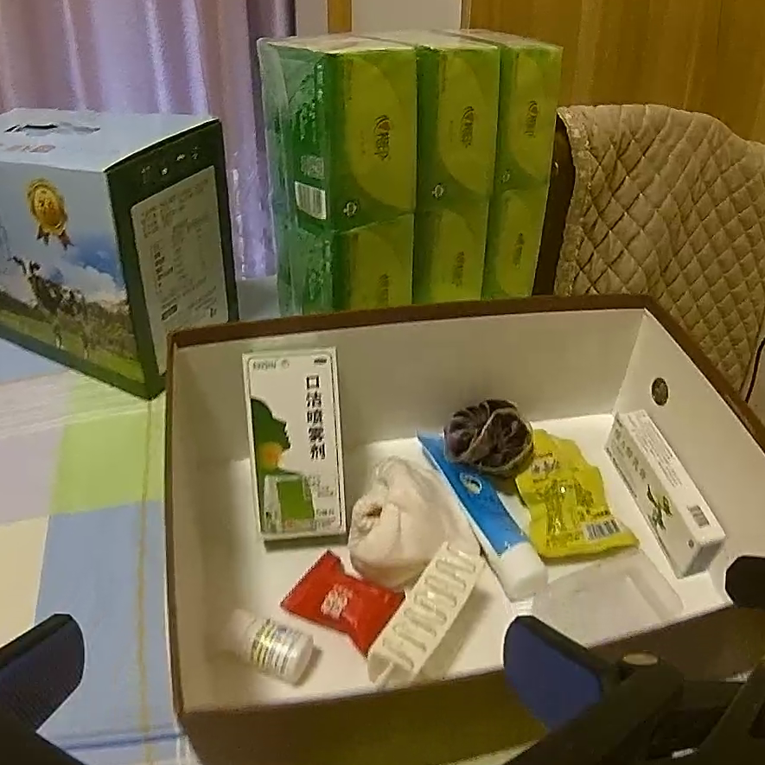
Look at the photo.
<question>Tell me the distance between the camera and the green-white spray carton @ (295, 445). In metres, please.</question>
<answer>0.384 m</answer>
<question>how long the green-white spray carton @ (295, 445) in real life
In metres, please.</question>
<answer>0.115 m</answer>
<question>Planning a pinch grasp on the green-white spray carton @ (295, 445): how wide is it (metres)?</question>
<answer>0.050 m</answer>
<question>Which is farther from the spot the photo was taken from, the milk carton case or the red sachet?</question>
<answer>the milk carton case</answer>
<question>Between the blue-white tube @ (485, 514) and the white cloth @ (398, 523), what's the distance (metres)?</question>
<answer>0.074 m</answer>
